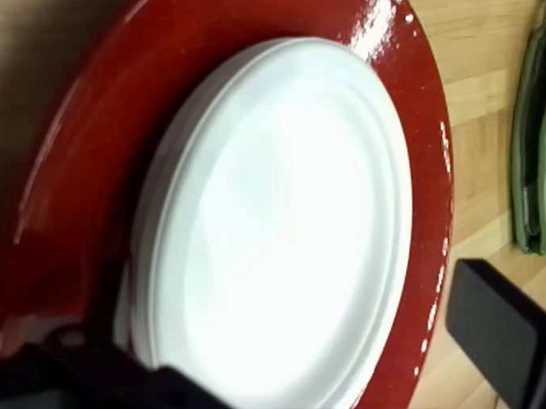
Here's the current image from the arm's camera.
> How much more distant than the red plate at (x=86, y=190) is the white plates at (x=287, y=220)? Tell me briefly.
Approximately 8.7 centimetres.
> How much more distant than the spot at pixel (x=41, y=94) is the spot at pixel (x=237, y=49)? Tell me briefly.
Approximately 3.5 centimetres.
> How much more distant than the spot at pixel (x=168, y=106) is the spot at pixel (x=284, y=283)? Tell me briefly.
Approximately 6.8 centimetres.
